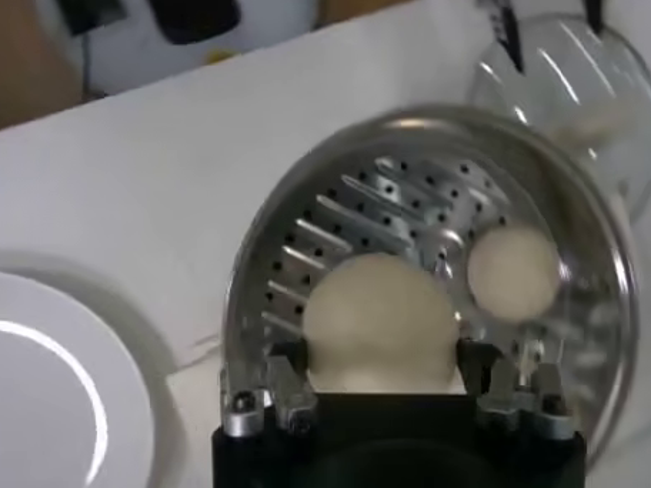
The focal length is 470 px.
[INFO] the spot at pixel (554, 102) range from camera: 55.5 cm
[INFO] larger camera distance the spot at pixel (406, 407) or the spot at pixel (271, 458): the spot at pixel (406, 407)
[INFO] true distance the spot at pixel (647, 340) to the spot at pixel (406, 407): 57.4 cm
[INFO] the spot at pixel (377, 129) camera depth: 32.9 cm
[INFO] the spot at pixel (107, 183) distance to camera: 47.3 cm
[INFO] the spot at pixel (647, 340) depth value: 57.2 cm
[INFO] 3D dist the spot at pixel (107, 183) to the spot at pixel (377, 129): 28.9 cm
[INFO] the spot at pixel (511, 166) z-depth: 35.9 cm
